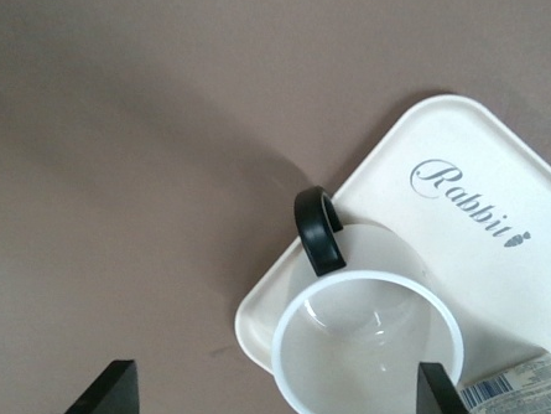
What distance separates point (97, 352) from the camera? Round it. Roughly 0.35 m.
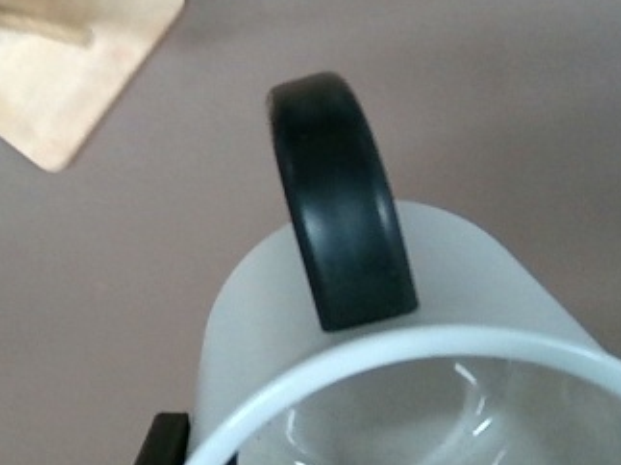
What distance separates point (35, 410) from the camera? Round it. Roughly 0.56 m.
